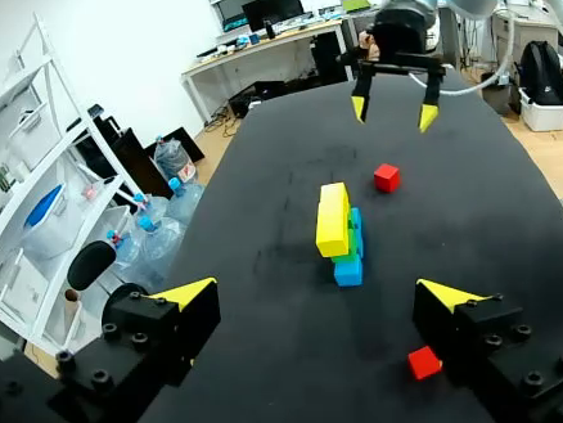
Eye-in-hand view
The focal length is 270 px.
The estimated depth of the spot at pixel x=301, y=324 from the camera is 0.323 metres.
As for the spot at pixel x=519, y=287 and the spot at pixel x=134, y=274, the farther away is the spot at pixel x=134, y=274.
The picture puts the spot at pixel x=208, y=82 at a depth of 3.028 metres.
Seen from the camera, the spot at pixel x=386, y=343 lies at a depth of 0.265 metres.
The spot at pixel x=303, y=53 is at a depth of 2.856 metres.
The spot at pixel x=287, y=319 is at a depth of 0.336 metres.
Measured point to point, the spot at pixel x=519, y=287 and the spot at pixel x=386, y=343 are 0.181 metres apart.
